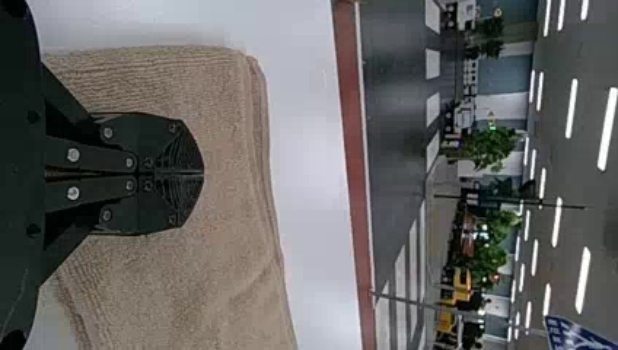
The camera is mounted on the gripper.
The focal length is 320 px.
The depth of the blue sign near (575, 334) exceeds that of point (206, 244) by 2.21 metres.
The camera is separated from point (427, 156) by 6.33 metres.
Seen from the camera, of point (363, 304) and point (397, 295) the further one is point (397, 295).
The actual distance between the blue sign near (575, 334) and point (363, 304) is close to 1.73 metres.
